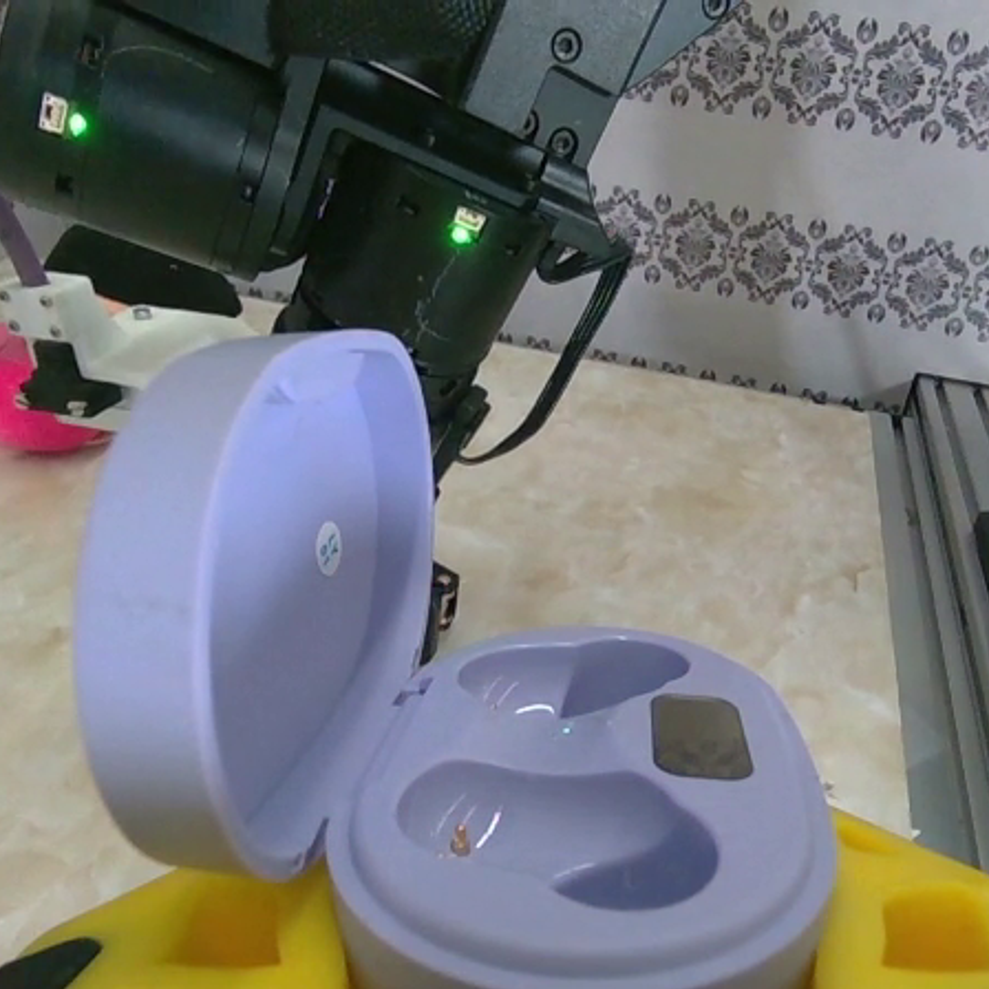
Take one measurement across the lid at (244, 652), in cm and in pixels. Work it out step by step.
Physical size ≈ 3.9 cm
Opposite edges: (221, 868), (280, 337)
Apparent size = √((280 - 221)² + (868 - 337)²) = 534 px
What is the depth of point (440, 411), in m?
0.248
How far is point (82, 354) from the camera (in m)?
0.259
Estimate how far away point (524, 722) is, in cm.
8.0
